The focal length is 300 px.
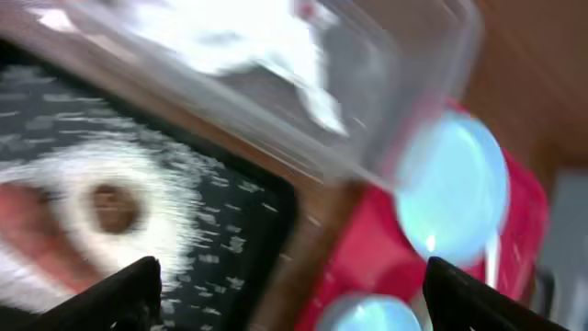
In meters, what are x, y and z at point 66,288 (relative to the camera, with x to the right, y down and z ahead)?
(-0.183, 0.098, 0.236)

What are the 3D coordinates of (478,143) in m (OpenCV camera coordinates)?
(0.239, -0.029, 0.385)

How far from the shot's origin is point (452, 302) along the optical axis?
0.259 ft

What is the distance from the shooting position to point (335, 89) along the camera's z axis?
1.050 feet

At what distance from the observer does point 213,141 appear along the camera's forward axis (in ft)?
0.916

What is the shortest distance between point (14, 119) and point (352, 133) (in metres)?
0.294

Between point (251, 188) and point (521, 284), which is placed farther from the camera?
point (521, 284)

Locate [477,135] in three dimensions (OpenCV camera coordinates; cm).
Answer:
(23.3, -4.0, 37.8)

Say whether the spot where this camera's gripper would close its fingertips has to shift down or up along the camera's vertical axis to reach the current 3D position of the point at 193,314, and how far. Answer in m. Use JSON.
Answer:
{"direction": "down", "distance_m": 0.102}

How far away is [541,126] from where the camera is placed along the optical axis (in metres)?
0.457

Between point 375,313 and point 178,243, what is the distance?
212 millimetres

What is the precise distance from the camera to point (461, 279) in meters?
0.076

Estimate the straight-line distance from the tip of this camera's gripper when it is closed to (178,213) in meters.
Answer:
0.202

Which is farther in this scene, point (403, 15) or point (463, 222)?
point (463, 222)

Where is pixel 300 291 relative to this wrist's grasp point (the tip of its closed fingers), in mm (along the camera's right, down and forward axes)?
(8, 98, 219)

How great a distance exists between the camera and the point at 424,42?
0.309 m

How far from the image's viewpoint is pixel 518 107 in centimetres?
43.7

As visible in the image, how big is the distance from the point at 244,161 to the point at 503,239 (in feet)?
1.263

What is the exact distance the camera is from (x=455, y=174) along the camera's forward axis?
38.4 centimetres

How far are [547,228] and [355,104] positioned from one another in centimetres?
39.3

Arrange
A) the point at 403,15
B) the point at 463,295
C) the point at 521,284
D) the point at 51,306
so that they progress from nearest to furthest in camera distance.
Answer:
the point at 463,295 → the point at 51,306 → the point at 403,15 → the point at 521,284

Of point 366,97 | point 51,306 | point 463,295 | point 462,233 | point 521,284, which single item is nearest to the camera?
point 463,295

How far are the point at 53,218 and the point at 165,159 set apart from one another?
95 millimetres

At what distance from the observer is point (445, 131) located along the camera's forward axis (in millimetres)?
369

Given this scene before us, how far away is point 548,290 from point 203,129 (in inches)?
21.30

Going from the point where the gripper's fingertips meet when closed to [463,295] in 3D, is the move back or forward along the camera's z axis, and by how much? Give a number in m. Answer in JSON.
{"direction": "back", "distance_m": 0.022}

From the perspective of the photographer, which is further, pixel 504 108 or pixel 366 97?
pixel 504 108
